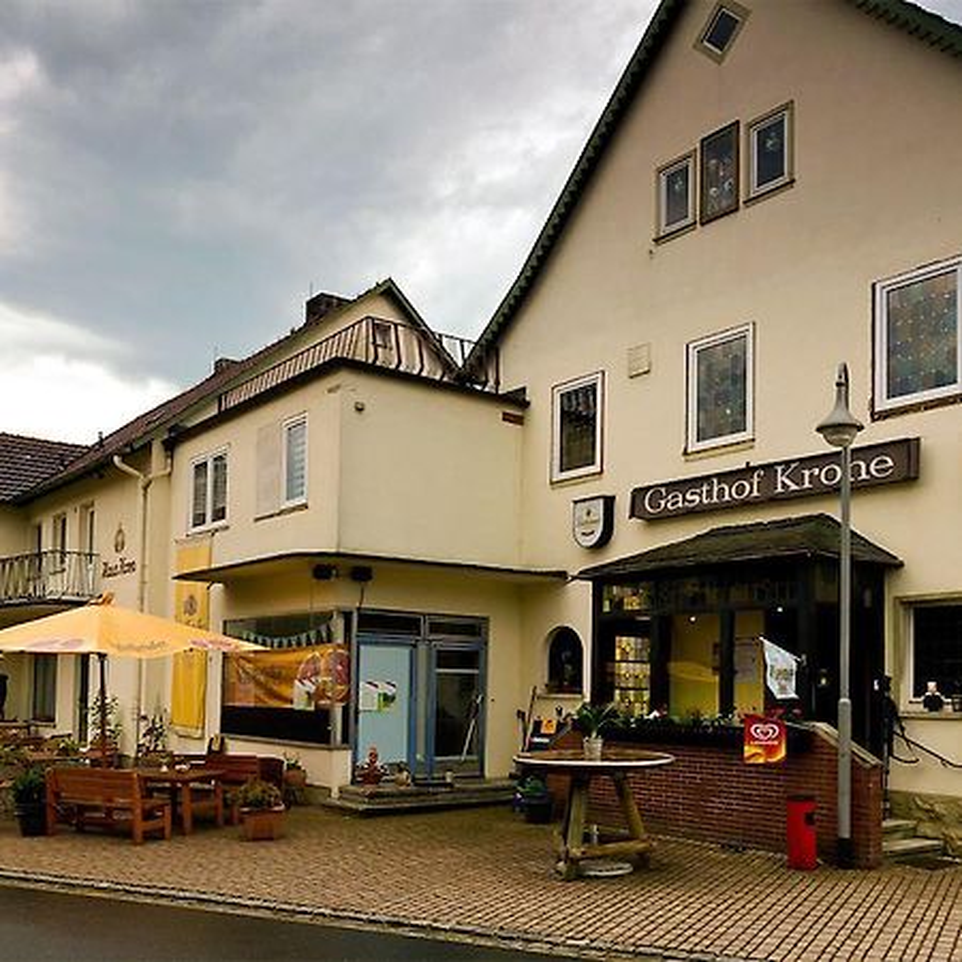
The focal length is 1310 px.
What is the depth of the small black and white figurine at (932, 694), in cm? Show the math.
Edge pixels: (933, 680), (933, 712)
Physical size ≈ 33.2 cm
Apparent size = 712 - 680 = 32 px
Distance from the camera = focal length × physical size / apparent size = 1310 × 33.2 / 32 = 1359.1 cm
